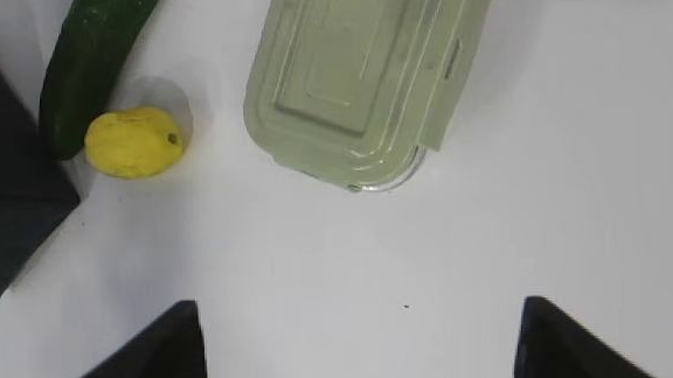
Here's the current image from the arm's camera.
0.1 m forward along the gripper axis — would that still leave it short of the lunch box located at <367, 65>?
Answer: yes
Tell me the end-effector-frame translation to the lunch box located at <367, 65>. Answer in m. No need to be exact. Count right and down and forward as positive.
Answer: (0.01, -0.03, 0.17)
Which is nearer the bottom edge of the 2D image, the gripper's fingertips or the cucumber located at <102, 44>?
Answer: the gripper's fingertips
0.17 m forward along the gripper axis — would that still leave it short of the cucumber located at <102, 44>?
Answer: yes
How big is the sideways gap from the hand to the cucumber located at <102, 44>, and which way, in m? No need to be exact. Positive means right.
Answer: -0.16
